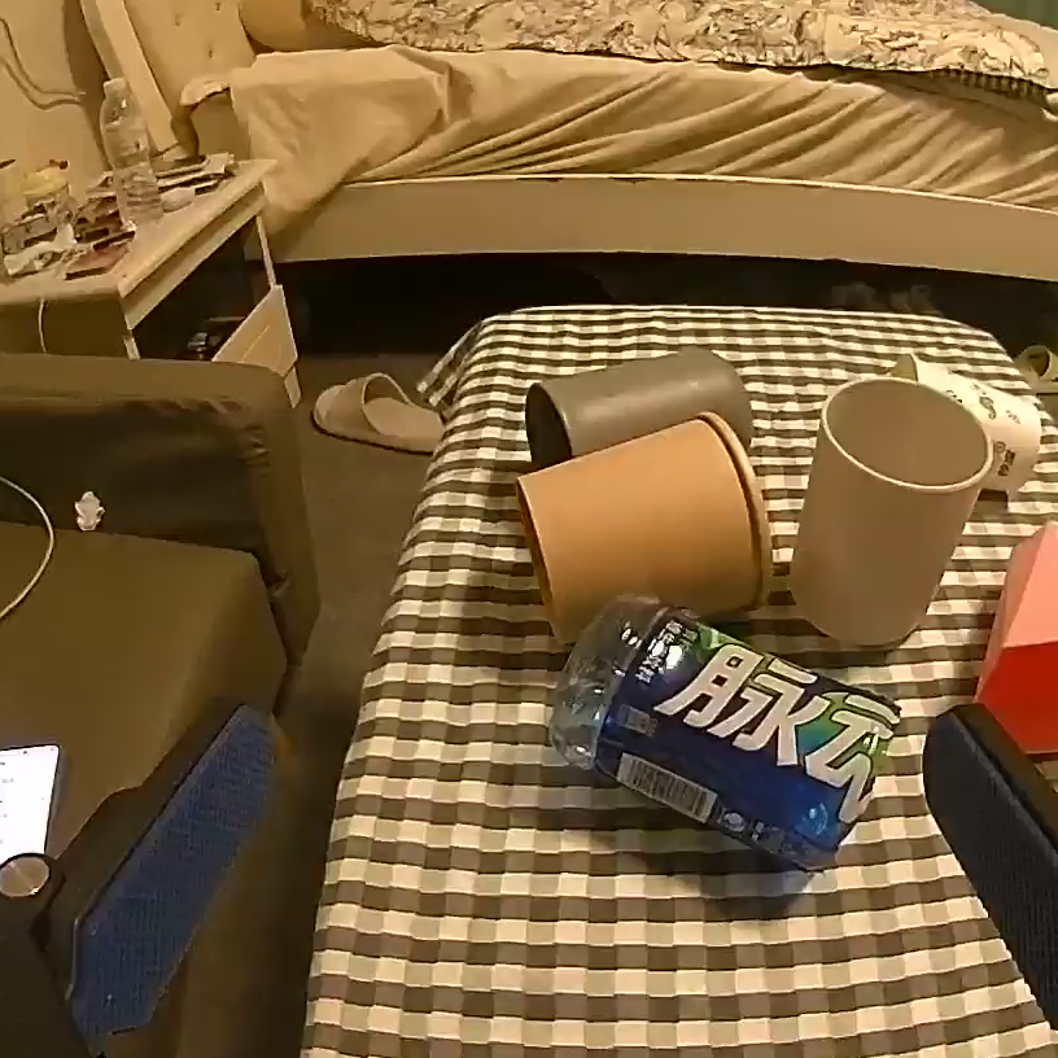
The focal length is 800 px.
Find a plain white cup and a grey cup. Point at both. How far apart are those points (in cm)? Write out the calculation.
Plain white cup: pixel (892, 508), depth ≈ 28.1 cm
Grey cup: pixel (639, 405), depth ≈ 37.6 cm
Offset in the image plane ≈ 10.0 cm
Depth offset = 37.6 − 28.1 = 9.5 cm
Straight-line distance = √(offset in the image plane² + depth offset²) = √(10.0² + 9.5²) = 13.8 cm
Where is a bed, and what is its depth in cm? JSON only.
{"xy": [691, 113], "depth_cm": 118.6}
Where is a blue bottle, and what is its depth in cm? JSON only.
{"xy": [730, 743], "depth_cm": 23.6}
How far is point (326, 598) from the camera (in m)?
1.045
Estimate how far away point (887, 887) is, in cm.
25.0
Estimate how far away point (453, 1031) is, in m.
0.212
